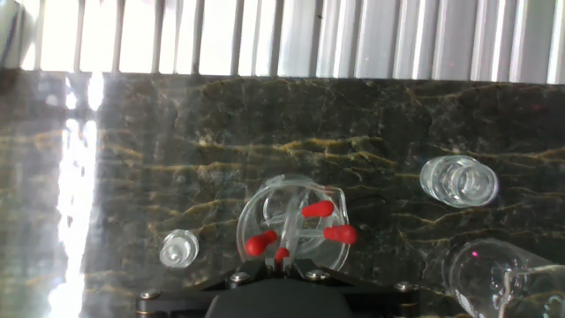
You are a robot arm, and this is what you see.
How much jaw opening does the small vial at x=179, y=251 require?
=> 3.6 cm.
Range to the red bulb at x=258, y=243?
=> 29.6 cm.
